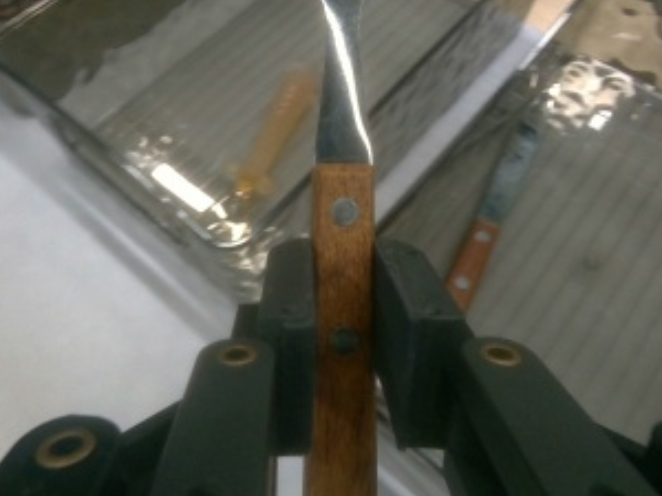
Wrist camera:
1. How far do you reckon the point at (102, 338) is from the fork located at (343, 146)? Give it in cm.
18.2cm
2. Need depth of the point at (632, 142) from the camera. Give it in cm.
27.7cm
3. Find the difference in distance from the camera, the point at (400, 102) versus the fork located at (343, 146). Give it in cm.
11.5cm
4. How far into the scene is the point at (129, 380), counting from the camera? Give it in cm.
21.3cm
5. what is distance of the point at (530, 250) to the camera
Give it in cm.
24.6cm
